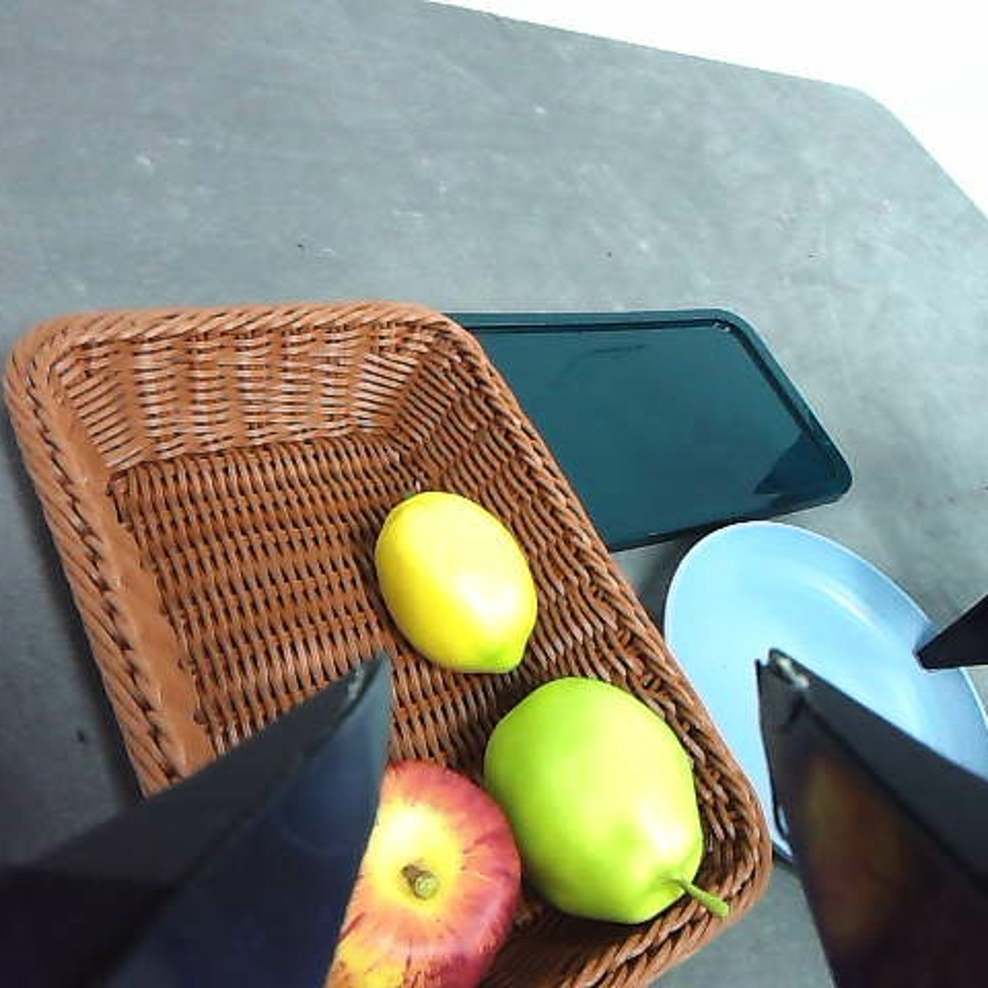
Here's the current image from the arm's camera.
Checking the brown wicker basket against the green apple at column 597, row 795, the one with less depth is the green apple.
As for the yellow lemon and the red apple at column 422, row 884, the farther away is the yellow lemon.
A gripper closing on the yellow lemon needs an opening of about 60 millimeters.
